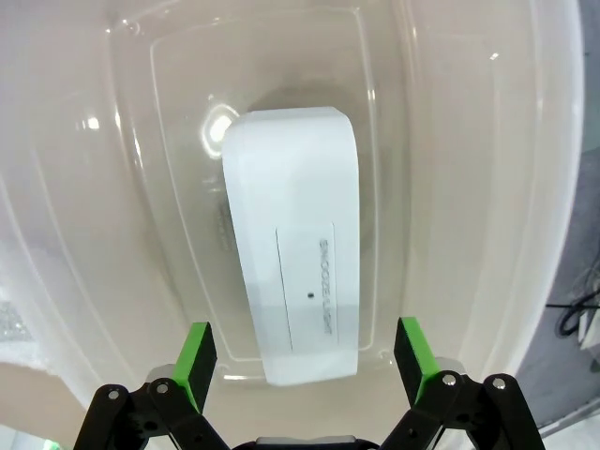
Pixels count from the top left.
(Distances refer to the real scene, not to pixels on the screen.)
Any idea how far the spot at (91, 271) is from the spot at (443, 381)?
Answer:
about 6.3in
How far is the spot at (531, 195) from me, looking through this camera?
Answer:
about 4.2in
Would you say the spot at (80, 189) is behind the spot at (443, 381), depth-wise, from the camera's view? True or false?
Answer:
true
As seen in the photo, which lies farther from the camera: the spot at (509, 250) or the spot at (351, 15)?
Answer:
the spot at (351, 15)
